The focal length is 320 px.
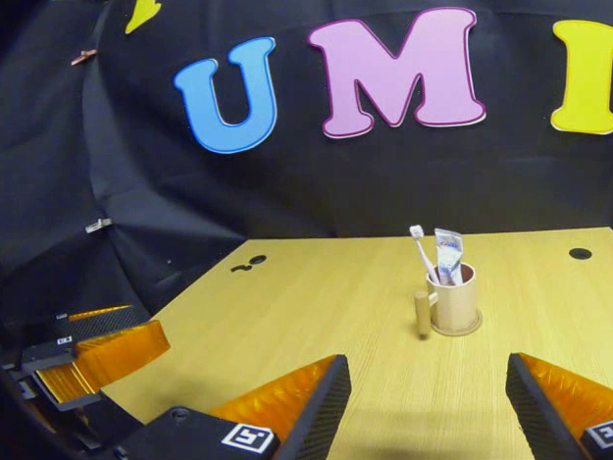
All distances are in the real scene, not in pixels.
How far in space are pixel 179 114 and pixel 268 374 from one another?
767 millimetres

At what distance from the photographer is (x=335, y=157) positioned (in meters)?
0.715

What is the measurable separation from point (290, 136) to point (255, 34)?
1.004 feet

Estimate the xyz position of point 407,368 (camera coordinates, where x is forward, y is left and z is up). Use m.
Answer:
(0.401, -0.131, -0.230)

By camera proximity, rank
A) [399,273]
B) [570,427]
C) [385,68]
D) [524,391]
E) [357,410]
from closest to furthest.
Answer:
[570,427] → [524,391] → [357,410] → [385,68] → [399,273]

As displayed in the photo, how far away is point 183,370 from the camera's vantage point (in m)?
0.518

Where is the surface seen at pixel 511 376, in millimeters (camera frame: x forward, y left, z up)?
(110, -89, -81)

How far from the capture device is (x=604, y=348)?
0.865ft

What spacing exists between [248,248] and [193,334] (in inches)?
16.64

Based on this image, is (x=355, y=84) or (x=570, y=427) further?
(x=355, y=84)

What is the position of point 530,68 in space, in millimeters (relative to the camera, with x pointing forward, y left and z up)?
(428, -408, 377)

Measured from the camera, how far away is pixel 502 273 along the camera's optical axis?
0.532 metres

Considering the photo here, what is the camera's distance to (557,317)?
36.7 centimetres

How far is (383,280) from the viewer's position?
0.647 metres

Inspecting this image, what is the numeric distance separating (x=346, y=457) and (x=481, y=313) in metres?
0.347

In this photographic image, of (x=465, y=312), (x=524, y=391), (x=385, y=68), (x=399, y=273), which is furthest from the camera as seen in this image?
(x=399, y=273)

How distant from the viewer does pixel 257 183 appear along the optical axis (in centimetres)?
86.2

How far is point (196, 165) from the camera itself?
3.015ft

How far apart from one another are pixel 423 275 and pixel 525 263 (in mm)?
223

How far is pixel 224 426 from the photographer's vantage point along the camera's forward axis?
0.083 m

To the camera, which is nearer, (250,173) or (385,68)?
(385,68)

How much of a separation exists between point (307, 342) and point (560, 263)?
0.535 metres

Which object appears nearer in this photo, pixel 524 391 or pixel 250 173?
pixel 524 391
